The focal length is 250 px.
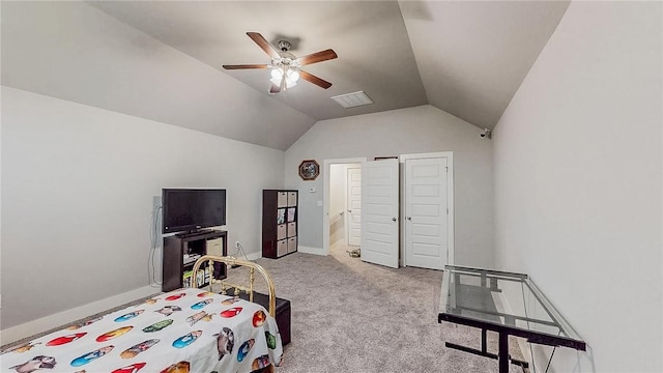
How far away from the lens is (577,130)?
3.79 feet

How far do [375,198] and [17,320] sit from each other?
468 cm

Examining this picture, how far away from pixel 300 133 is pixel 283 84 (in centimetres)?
319

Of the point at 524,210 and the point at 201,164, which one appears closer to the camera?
the point at 524,210

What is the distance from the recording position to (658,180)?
0.69 m

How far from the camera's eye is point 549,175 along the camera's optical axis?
5.00ft

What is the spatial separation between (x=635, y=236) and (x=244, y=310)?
194 centimetres

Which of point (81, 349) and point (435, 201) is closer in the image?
point (81, 349)

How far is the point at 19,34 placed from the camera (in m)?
2.06

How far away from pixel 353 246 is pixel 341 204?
1147 millimetres

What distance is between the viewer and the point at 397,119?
4.81 metres

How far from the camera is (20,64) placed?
224 cm

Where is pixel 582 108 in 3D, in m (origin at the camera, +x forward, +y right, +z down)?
(1.10, 1.09, -0.34)

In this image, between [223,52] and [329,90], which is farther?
[329,90]

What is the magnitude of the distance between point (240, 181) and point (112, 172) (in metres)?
2.07

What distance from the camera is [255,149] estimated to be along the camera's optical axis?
17.2 ft

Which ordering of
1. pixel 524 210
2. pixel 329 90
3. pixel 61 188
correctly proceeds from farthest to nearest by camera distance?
1. pixel 329 90
2. pixel 61 188
3. pixel 524 210

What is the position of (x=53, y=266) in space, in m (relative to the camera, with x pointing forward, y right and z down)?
(2.62, -2.88, 0.83)

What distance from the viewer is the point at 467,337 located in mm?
2455

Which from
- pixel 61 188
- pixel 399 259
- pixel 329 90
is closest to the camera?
pixel 61 188

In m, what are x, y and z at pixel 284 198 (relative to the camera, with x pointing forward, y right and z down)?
(5.41, -1.01, 0.25)

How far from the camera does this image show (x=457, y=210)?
4297 mm

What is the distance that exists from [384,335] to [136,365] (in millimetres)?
2022
